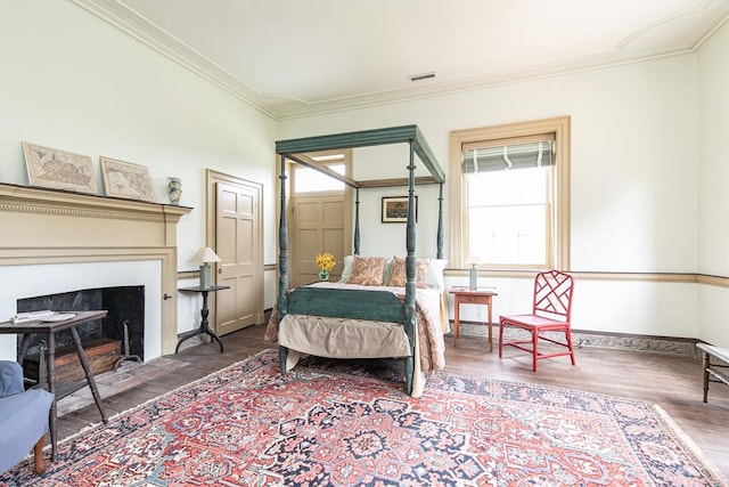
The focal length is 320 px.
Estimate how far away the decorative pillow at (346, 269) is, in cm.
436.1
